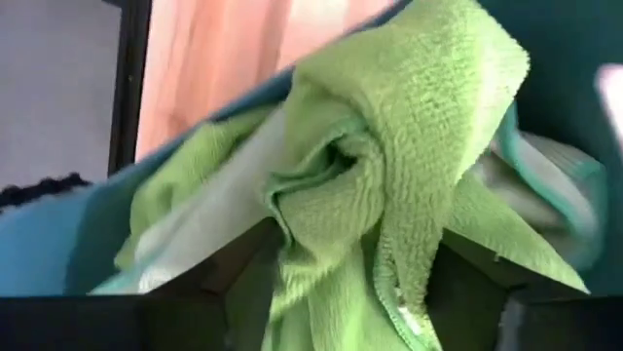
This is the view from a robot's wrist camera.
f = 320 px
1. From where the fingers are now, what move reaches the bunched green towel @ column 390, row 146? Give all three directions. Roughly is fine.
right 8 mm; up 34 mm; back 17 mm
